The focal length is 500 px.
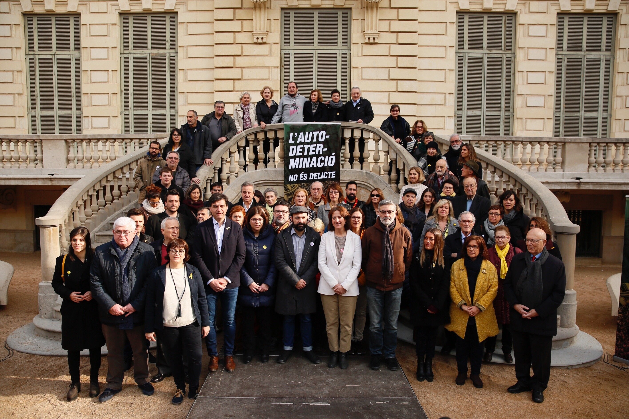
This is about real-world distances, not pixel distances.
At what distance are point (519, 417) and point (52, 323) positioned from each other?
587 cm

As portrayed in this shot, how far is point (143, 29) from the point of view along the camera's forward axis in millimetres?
13289

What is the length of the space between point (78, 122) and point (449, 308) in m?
11.9

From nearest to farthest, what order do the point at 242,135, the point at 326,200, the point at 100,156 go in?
1. the point at 326,200
2. the point at 242,135
3. the point at 100,156

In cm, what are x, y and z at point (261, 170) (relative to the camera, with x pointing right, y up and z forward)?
(-94, 68, 873)

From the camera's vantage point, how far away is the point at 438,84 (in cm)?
1302

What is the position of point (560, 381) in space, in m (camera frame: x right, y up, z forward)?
(2.74, -1.91, 5.53)

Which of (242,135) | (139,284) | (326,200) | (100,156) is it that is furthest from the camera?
(100,156)

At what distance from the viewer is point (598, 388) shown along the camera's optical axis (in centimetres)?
541

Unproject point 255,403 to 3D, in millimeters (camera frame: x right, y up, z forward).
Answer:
(-574, -1886, 4832)

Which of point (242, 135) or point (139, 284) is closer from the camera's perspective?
point (139, 284)

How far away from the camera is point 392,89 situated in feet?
42.0

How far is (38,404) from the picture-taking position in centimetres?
493

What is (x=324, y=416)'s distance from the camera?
4629 mm

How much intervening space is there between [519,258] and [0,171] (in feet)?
38.3

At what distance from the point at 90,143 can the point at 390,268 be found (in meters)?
8.99

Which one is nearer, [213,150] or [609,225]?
[213,150]

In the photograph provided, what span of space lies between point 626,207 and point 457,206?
196 centimetres

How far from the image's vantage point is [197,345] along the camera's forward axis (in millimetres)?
4871

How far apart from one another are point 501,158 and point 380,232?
697 cm

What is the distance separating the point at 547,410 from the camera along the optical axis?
487 cm

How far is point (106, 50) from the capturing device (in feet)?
43.4
